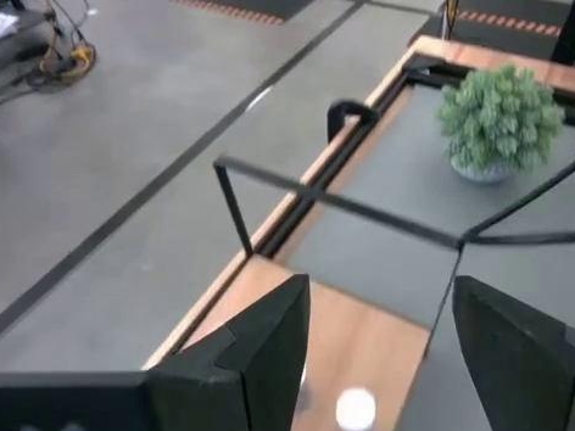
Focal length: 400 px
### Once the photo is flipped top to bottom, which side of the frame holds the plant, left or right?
right

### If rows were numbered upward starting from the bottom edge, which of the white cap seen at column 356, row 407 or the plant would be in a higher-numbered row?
the plant

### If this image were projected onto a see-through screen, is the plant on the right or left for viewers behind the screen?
left

